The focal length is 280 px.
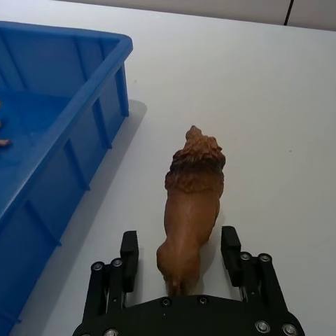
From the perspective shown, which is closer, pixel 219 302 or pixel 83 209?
pixel 219 302

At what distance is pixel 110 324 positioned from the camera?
0.330ft

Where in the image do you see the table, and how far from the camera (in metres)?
(313, 126), 0.265 metres

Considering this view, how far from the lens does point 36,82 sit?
0.282 metres

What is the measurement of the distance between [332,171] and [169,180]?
0.503ft

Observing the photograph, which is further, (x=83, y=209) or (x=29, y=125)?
(x=29, y=125)

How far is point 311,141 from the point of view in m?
0.250

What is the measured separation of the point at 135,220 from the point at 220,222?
60 millimetres

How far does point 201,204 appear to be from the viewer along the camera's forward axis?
5.65 inches

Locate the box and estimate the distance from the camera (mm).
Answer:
[99, 42], 237 mm

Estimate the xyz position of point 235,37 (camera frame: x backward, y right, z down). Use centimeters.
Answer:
(-38.7, 9.6, -18.5)

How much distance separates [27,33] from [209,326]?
0.272 m

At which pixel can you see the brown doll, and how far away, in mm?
(190, 203), 143 mm

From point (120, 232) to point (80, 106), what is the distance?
3.43 inches

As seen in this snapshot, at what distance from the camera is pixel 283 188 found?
0.703 feet

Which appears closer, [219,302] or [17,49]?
[219,302]

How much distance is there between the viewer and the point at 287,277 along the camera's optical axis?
0.553 ft

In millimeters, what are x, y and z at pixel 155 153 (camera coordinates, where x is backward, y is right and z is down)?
(-240, -11, -13)

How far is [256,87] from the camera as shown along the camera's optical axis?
0.310 m

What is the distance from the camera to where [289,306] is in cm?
15.7
